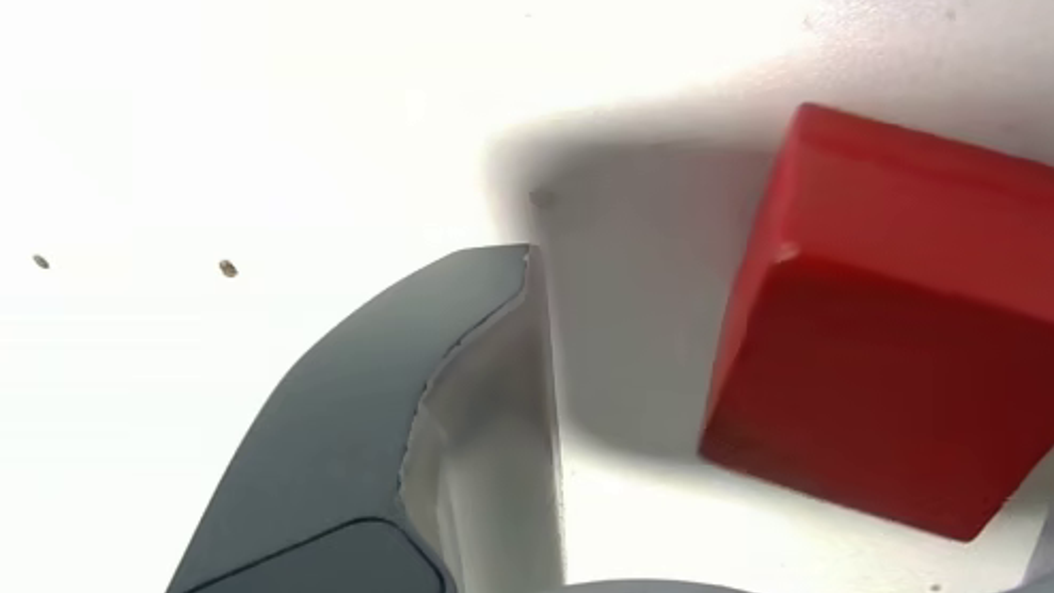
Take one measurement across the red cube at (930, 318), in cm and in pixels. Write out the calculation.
True size ≈ 5.2 cm
Edges: (870, 512), (983, 150)
Size in the image = sqrt((983 - 870)^2 + (512 - 150)^2) = 379 px
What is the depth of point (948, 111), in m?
0.116
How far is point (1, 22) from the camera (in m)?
0.160
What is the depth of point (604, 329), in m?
0.162
